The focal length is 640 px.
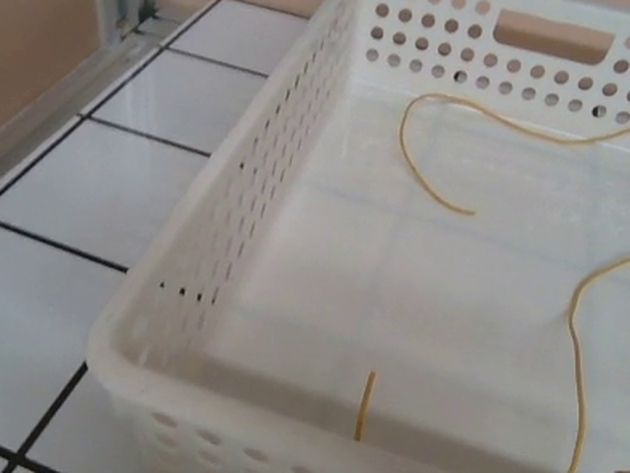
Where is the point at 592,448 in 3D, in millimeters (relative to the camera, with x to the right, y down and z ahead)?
(112, 85, 256)

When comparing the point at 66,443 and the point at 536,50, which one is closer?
the point at 66,443

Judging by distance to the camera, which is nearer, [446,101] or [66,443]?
[66,443]

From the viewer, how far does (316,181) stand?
360 millimetres

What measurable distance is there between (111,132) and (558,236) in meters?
0.261

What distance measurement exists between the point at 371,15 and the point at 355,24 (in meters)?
0.012

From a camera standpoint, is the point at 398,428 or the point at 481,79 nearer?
the point at 398,428

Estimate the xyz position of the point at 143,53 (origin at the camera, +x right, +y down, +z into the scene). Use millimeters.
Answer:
(-123, -130, 452)

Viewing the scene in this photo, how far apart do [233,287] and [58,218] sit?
0.103 metres

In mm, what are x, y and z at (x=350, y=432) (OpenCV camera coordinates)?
(14, 77, 247)

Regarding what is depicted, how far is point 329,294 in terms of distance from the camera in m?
0.299

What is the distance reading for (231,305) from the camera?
0.284m

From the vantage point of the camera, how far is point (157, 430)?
0.189 metres

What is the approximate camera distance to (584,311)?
0.312 metres

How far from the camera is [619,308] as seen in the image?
31.6 centimetres

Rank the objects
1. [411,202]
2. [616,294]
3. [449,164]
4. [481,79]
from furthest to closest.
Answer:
[481,79] → [449,164] → [411,202] → [616,294]

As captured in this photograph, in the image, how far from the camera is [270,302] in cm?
29.1

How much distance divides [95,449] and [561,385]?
0.643ft

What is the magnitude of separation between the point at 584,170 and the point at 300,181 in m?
0.178

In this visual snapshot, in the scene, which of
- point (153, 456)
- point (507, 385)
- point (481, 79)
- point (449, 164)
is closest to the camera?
point (153, 456)

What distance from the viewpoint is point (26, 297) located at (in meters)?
0.276

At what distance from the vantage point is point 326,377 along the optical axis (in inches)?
10.39

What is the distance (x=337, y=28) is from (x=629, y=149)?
0.670 feet
